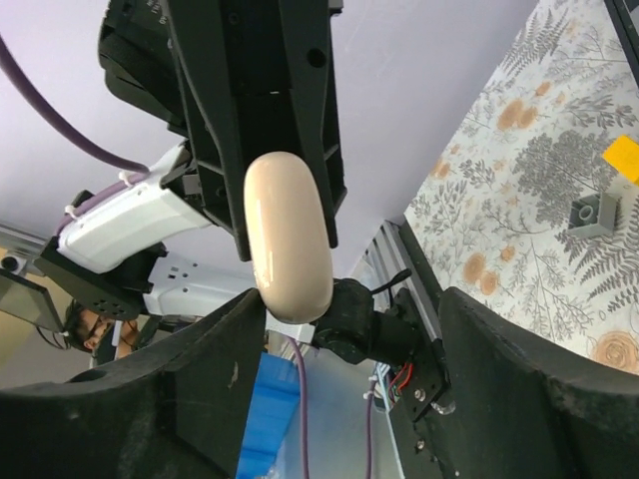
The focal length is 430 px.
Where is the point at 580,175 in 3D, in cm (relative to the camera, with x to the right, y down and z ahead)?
(26.0, -6.4, 40.8)

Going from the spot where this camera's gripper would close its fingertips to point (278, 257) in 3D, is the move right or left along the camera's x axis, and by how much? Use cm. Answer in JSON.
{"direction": "left", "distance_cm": 2.3}

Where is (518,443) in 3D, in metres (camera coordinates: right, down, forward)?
(0.037, 0.038, 0.076)

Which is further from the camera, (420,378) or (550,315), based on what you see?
(420,378)

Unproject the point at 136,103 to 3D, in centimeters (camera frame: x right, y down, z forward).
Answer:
(-12.0, -9.0, 29.5)

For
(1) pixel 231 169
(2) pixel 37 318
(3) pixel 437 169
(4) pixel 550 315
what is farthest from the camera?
(2) pixel 37 318

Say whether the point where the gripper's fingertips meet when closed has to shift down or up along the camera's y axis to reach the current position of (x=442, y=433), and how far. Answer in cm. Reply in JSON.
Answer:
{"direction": "down", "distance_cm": 18.8}

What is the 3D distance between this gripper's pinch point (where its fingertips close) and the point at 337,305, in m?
0.367

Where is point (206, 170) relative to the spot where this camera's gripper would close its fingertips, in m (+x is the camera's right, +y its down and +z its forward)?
(-0.063, -0.052, 0.055)

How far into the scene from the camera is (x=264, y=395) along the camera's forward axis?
2.744ft

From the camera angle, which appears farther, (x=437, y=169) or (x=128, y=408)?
(x=437, y=169)

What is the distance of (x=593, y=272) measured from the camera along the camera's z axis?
0.353 meters

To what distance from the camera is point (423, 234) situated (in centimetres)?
66.6

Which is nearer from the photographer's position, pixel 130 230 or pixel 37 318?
pixel 130 230

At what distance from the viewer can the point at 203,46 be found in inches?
6.74

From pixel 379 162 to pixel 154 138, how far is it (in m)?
0.378

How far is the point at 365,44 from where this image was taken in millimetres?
673

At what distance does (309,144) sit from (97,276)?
0.385m

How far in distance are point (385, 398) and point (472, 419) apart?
51.1 cm

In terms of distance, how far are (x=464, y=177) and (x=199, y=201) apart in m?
0.413

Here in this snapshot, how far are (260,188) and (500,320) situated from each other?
7.5 cm

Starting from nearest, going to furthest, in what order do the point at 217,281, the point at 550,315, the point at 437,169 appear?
the point at 550,315 → the point at 217,281 → the point at 437,169

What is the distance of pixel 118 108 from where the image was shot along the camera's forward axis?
69.5cm

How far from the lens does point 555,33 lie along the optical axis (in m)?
0.537

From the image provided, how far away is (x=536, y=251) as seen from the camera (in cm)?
42.6

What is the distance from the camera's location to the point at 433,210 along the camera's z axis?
66.3 centimetres

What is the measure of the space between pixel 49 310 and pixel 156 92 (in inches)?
26.86
